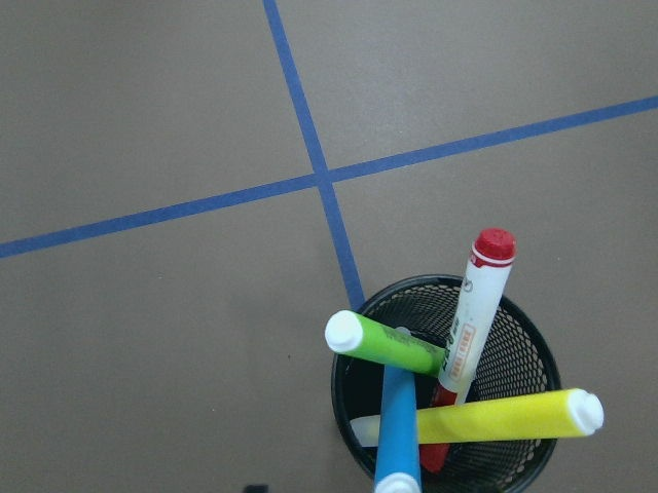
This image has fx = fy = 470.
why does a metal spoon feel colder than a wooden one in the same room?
metal conducts heat away from your hand faster than wood does.
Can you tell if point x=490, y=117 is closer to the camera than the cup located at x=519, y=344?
No.
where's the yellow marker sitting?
the yellow marker is in the black mesh holder.
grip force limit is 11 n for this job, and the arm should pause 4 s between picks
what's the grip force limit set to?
the grip force limit is 11 n.
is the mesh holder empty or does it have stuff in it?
it has stuff in it
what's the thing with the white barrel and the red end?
a red marker
